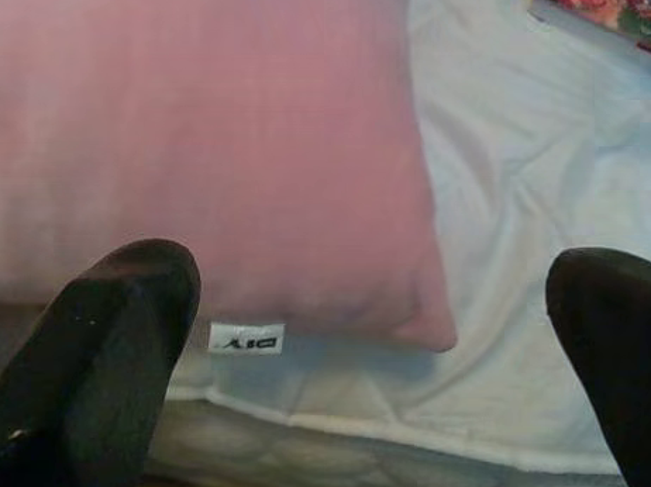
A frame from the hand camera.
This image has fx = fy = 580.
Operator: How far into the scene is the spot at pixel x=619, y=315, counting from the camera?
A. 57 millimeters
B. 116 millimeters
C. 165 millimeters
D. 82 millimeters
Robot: D
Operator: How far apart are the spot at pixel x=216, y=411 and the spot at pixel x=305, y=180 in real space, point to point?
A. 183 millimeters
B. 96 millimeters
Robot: A
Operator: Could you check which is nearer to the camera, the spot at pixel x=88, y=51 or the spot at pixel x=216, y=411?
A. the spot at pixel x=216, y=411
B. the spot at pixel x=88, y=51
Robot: B
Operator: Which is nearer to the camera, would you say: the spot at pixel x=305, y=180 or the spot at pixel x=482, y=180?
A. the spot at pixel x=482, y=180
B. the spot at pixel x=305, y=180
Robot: B
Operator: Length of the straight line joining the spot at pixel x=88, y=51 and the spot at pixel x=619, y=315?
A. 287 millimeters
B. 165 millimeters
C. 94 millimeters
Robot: B
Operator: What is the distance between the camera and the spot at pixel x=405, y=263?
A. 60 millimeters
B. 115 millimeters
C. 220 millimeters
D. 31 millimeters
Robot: C
